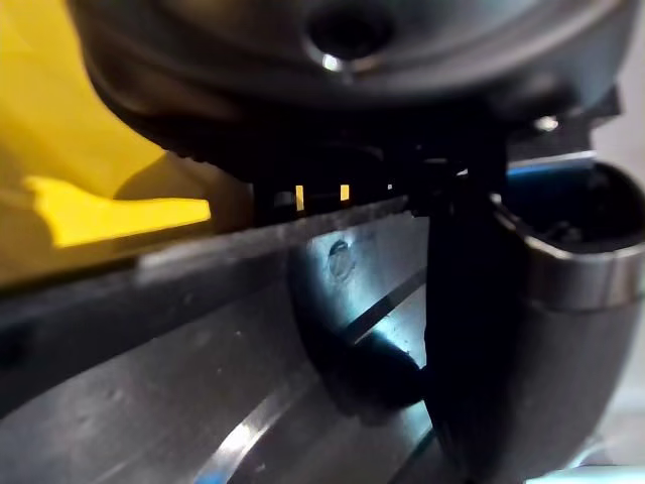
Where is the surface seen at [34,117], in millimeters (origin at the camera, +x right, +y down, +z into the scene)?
(-78, -36, 76)

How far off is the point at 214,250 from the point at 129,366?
29 mm

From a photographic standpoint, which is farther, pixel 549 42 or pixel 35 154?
pixel 35 154

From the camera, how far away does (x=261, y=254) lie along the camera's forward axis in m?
0.068

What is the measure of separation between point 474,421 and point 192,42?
81 millimetres

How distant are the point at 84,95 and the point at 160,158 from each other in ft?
0.078

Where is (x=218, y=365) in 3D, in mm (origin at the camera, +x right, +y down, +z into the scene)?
(-30, 28, 77)

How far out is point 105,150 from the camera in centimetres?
8.6

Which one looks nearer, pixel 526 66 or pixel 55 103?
pixel 526 66

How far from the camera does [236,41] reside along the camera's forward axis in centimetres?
4.0

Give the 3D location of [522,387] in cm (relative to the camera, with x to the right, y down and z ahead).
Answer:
(3.2, 2.3, 5.2)

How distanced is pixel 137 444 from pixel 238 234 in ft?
0.162

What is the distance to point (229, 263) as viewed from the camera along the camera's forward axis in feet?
0.220

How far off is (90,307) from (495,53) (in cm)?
7.1

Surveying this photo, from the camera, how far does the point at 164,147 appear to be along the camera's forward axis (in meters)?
0.067

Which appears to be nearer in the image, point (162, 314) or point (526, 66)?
point (526, 66)

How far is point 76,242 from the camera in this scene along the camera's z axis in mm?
79

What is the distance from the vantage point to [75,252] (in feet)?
0.259

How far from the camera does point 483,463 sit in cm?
6.3

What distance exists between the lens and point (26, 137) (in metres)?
0.075

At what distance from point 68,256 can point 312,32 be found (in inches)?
3.24
